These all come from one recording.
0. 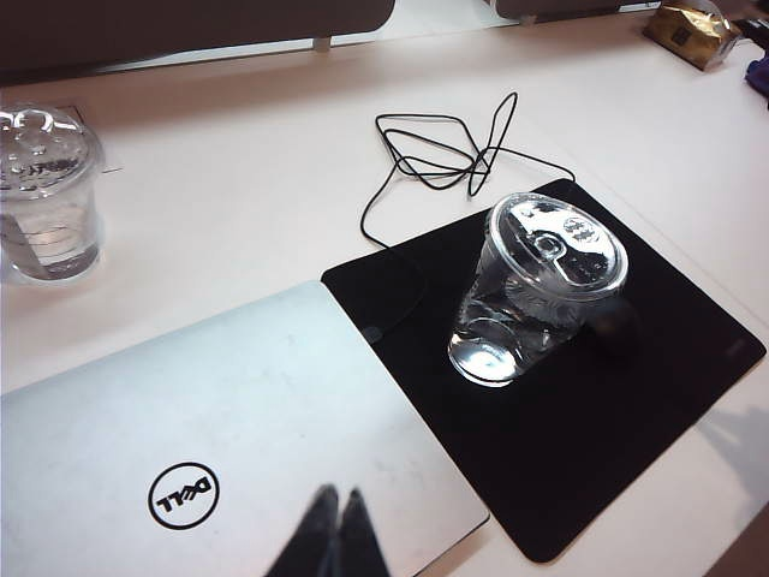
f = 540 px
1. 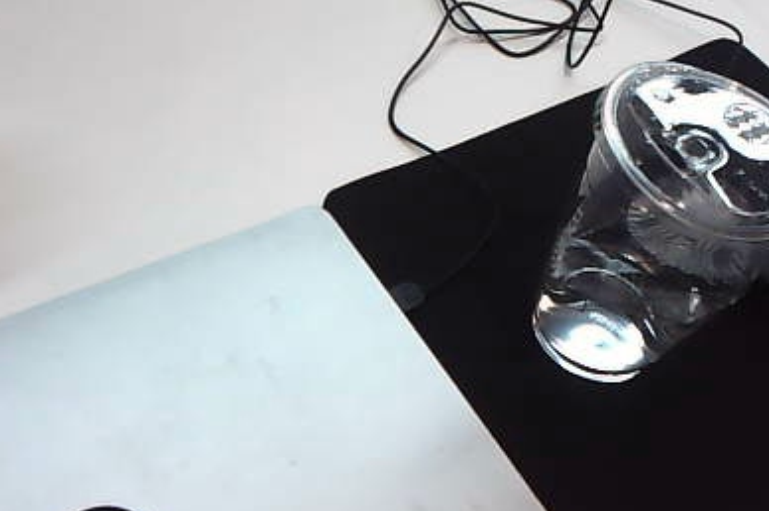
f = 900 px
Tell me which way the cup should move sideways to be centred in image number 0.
left

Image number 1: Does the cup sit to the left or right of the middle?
right

